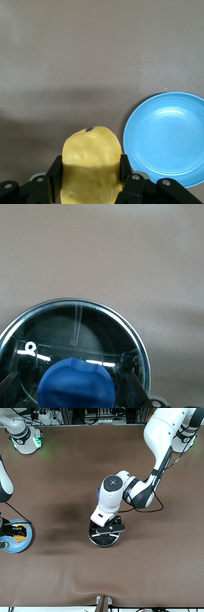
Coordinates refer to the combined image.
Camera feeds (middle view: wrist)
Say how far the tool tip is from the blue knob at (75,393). 2.8 centimetres.
